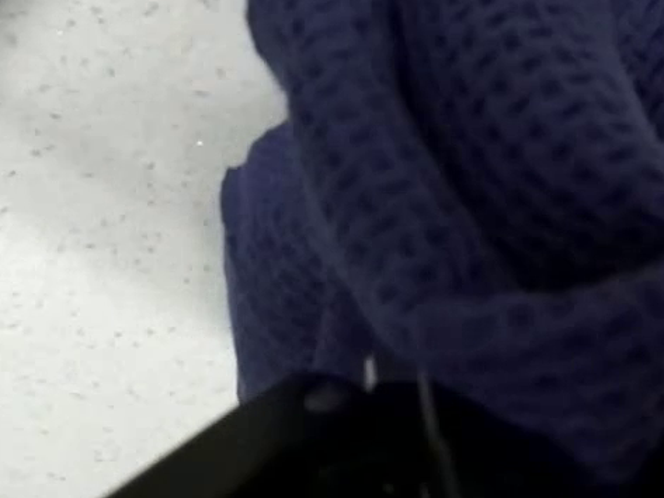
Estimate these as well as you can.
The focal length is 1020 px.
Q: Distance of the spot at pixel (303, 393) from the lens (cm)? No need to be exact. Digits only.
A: 12
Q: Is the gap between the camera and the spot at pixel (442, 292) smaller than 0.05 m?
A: no
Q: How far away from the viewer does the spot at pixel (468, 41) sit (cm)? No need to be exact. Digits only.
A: 12
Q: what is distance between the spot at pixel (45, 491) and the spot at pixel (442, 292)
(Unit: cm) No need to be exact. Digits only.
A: 36
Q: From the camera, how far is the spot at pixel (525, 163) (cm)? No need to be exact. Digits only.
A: 11
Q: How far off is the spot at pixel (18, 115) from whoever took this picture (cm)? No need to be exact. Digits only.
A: 29
